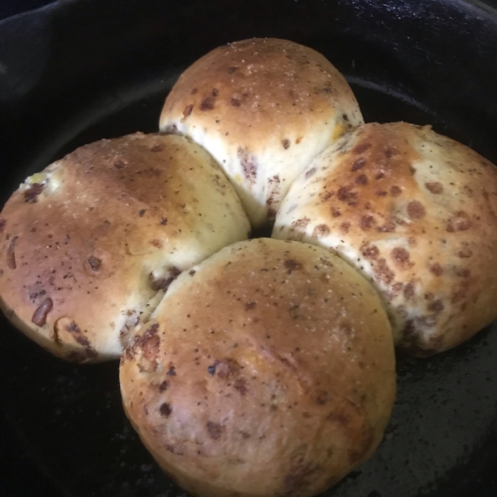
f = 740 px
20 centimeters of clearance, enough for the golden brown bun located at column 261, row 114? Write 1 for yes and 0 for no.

1

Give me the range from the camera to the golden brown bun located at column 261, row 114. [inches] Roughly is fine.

13 inches.

